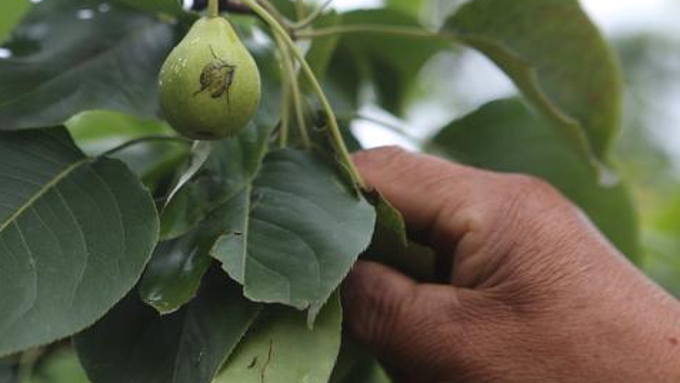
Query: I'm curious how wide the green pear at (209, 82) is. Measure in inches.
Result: 1.0 inches.
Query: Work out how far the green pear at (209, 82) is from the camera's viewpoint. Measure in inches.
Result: 14.9 inches.
